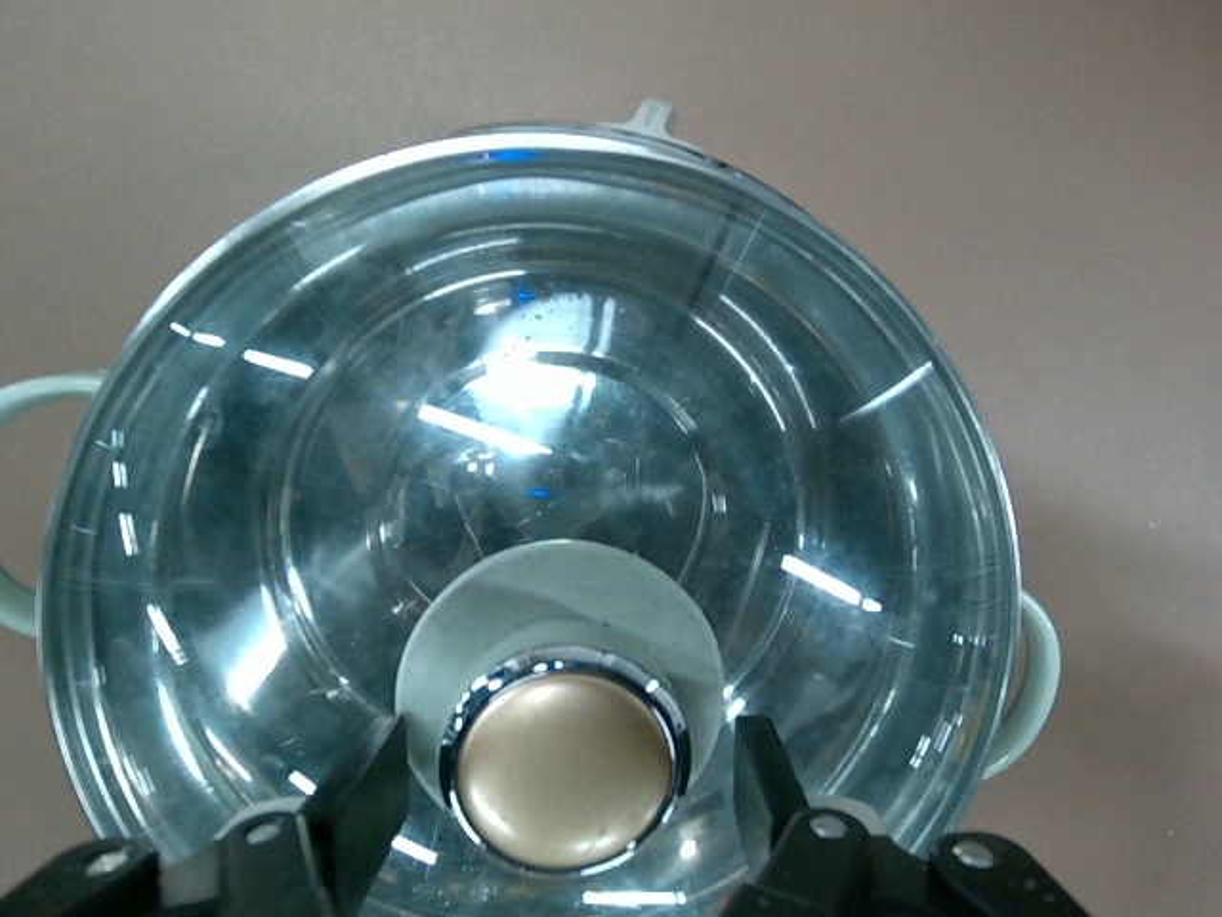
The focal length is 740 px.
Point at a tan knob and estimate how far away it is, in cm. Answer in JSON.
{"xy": [562, 765], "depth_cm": 13.0}
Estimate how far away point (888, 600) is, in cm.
20.3
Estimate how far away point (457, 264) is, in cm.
18.2
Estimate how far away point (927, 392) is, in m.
0.18
